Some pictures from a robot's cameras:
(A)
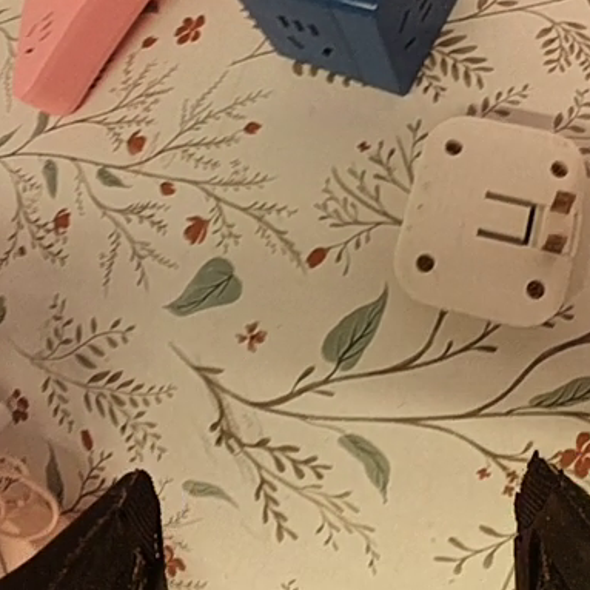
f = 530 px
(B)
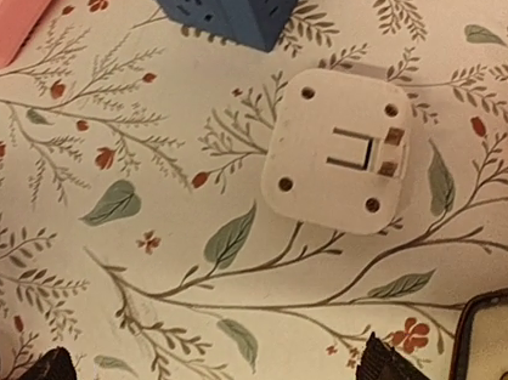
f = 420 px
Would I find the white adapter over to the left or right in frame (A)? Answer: Right.
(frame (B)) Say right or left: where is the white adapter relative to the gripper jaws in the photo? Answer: Right.
